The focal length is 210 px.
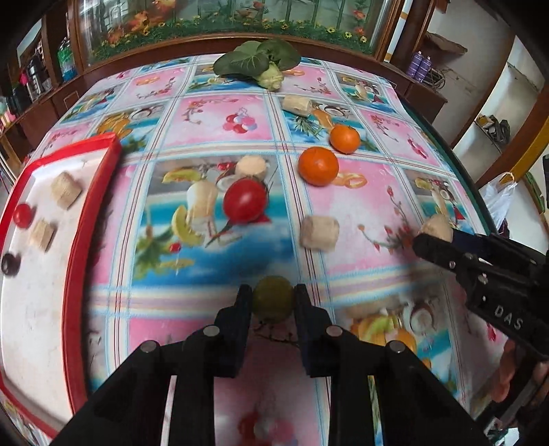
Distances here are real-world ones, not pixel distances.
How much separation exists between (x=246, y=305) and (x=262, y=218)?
0.260 ft

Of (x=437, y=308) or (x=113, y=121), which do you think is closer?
(x=437, y=308)

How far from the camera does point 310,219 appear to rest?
0.145 metres

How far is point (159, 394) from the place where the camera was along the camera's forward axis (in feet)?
0.163

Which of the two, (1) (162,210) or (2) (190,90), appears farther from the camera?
(2) (190,90)

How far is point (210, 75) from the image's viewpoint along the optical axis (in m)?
0.290

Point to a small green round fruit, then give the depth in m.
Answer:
[273,302], 0.106 m

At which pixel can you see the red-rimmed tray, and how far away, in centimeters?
[94, 213], 12.5 centimeters

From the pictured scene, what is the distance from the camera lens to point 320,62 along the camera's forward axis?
34.3cm

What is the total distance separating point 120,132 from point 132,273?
7.97 inches

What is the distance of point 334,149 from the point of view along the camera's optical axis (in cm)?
21.5

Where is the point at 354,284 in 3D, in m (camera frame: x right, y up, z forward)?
(0.061, -0.036, 0.145)

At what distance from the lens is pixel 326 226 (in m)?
0.139

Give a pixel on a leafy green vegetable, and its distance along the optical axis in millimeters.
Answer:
(260, 61), 237 millimeters

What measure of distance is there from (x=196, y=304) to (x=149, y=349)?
0.212 feet

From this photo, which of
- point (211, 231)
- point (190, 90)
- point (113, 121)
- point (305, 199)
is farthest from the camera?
point (190, 90)

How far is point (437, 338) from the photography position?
127mm

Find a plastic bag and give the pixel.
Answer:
[499, 201]

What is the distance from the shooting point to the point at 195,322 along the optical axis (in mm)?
119

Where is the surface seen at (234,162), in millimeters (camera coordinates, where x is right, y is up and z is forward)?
(-35, 69, 186)

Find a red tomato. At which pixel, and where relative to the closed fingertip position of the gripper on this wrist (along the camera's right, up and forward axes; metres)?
(244,200), offset (-0.017, 0.059, 0.007)

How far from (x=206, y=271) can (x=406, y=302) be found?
15.9cm
